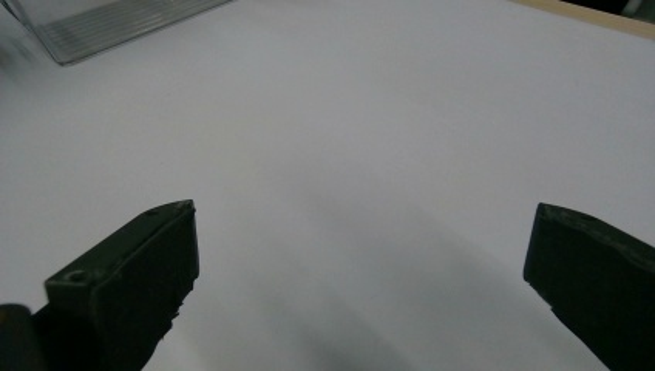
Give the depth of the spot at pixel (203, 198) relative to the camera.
0.194 m
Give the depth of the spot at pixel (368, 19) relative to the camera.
0.328 m
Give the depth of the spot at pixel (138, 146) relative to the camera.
0.224 m
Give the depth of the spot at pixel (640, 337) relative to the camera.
0.064 m
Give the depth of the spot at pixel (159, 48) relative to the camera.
0.306 m
